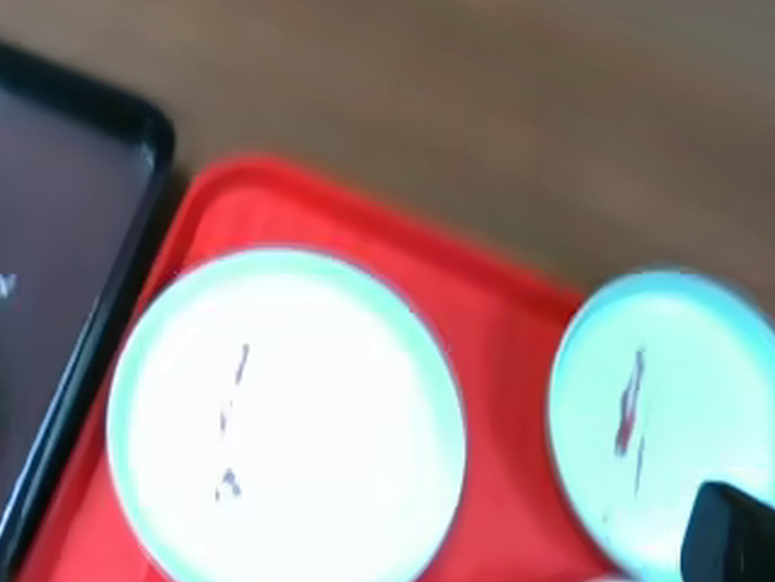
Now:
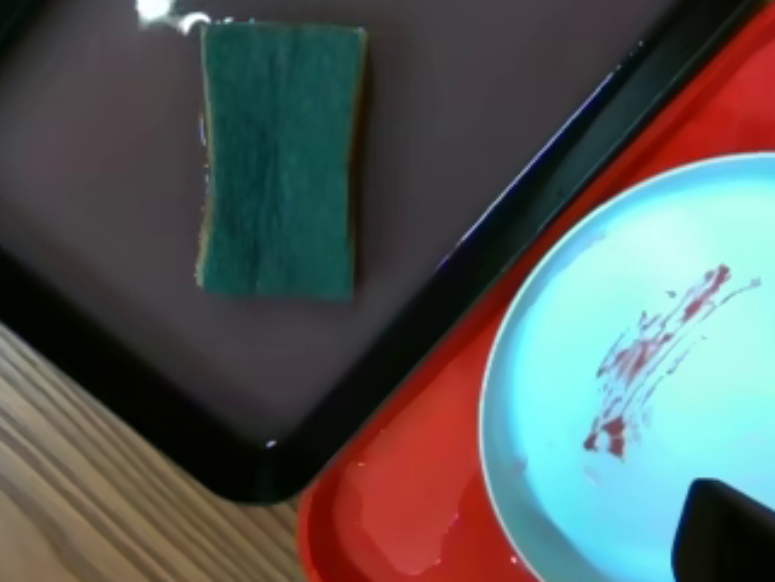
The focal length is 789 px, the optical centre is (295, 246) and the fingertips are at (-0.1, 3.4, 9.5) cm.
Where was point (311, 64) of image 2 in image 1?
out of view
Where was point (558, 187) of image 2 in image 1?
[111, 324]
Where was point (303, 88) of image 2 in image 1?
out of view
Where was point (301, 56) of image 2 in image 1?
out of view
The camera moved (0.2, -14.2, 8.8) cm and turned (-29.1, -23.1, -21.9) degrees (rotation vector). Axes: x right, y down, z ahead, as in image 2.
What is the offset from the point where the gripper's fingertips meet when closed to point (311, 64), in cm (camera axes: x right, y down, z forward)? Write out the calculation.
Match in image 1: out of view, so can't triangulate
Depth by eye ~ 25.4 cm
Right of the camera = (x - centre x) * depth / focal length = (311 - 295) * 25.4 / 789 = 0.5 cm
Down from the camera = (y - centre y) * depth / focal length = (64 - 246) * 25.4 / 789 = -5.9 cm
Offset = (right, down, depth) - fingertips = (0.5, -5.9, 25.4) - (-0.1, 3.4, 9.5) = (0.6, -9.3, 15.9) cm
Between the fingers? no
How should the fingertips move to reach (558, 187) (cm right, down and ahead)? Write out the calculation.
Match in image 1: (111, 324)
Lens distortion: small
Without the rotation = (111, 324) rotated by (29.1, 23.1, 21.9) degrees = (498, -109)
Parallax in y = -109 - 187 = -296 px
Pixels from centre = -109 - 246 = -355 px
Depth = (focal length * move down - pixels from centre * move ahead) / parallax = (789 * (-14.2) - (-355) * 8.8) / (-296) = (-11203.8 - (-3124)) / (-296) = -8079.8 / (-296) = 27.3 cm
Right of the camera = (x - centre x) * depth / focal length = (558 - 295) * 27.3 / 789 = 9.1 cm
Down from the camera = (y - centre y) * depth / focal length = (187 - 246) * 27.3 / 789 = -2.0 cm
Offset = (right, down, depth) - fingertips = (9.1, -2.0, 27.3) - (-0.1, 3.4, 9.5) = (9.2, -5.4, 17.8) cm
Between the fingers? no
